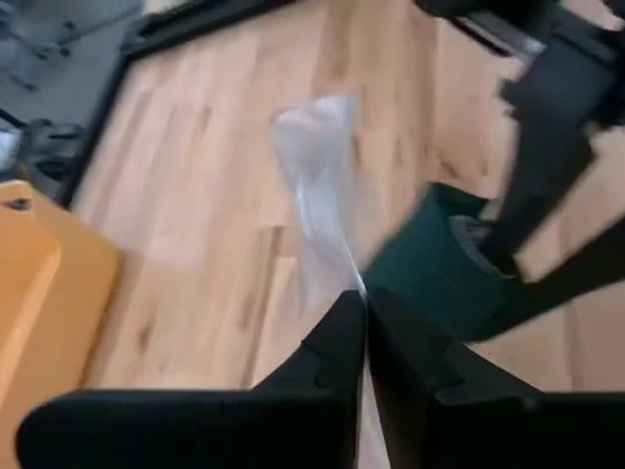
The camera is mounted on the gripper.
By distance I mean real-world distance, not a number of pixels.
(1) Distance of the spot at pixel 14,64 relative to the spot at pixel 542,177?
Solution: around 438 centimeters
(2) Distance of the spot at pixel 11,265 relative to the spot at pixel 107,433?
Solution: around 60 centimeters
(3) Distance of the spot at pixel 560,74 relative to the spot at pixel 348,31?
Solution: around 41 centimeters
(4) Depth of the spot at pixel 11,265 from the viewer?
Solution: around 52 centimeters
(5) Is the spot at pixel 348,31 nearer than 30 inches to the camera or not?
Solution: yes
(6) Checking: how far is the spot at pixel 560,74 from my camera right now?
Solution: around 12 centimeters
